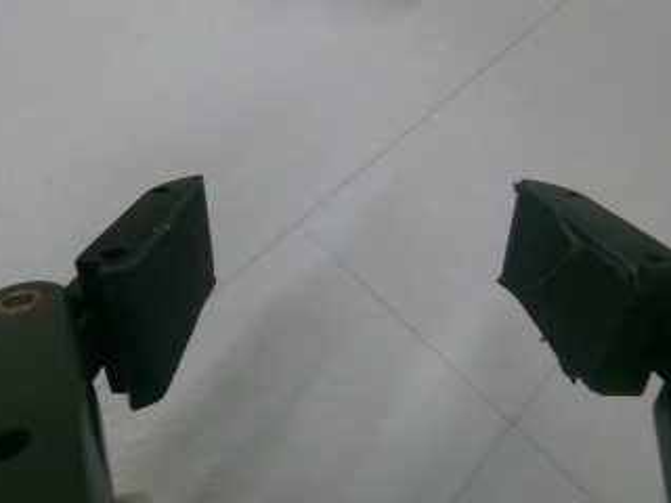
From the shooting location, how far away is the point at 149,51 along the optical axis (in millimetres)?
187

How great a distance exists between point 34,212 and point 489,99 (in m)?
0.176

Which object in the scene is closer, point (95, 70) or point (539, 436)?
point (539, 436)

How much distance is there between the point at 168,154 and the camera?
6.55 inches

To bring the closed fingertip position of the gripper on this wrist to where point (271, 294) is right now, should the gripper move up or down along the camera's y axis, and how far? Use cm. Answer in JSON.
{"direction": "down", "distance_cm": 1.8}

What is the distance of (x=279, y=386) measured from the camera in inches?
5.31

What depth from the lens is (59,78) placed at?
17.8cm

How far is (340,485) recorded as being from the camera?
12.5cm

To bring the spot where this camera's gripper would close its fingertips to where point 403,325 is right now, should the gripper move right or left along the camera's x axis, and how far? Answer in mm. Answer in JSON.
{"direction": "right", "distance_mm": 18}

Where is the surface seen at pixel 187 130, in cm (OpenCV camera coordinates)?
(-5.6, -4.6, 17.1)

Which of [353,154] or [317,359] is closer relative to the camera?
[317,359]

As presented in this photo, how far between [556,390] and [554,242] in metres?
0.071

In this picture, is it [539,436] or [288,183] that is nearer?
[539,436]

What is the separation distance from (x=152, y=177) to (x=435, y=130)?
4.25 inches

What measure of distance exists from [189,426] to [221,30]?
159 mm

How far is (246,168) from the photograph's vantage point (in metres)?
0.166

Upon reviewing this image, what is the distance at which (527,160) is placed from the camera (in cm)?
17.6

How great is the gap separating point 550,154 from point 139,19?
0.180m

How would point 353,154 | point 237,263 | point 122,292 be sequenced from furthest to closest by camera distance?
point 353,154, point 237,263, point 122,292

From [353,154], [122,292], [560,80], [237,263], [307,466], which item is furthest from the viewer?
[560,80]

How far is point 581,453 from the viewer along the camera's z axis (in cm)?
13.3

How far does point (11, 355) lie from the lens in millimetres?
63

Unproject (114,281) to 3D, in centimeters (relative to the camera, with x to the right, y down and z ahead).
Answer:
(-3.7, 0.5, 7.5)

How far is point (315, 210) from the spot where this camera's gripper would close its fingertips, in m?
0.055

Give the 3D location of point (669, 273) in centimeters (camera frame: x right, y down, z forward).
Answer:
(5.3, 0.3, 7.2)

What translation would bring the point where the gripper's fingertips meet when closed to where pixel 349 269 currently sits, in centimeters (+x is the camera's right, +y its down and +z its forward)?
(0.1, 1.1, 4.5)

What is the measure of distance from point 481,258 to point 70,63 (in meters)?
0.177
